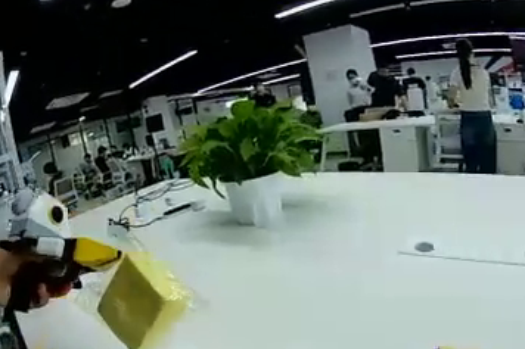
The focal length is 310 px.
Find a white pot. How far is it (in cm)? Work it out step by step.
Pixel: (252, 199)
Edge pixels: (232, 207), (281, 198)
Size in the image = √((281 − 232)² + (207 − 198)²) = 50 px
Physical size ≈ 13.2 cm
Depth = focal length × physical size ÷ size in the image = 310 × 13.2 ÷ 50 = 81.8 cm
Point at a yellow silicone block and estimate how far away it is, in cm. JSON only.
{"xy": [142, 302], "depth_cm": 25.0}
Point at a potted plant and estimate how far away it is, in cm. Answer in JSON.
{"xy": [247, 152], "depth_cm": 66.5}
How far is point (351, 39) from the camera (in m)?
4.252
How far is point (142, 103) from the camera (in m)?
5.662
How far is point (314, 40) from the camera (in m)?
4.636
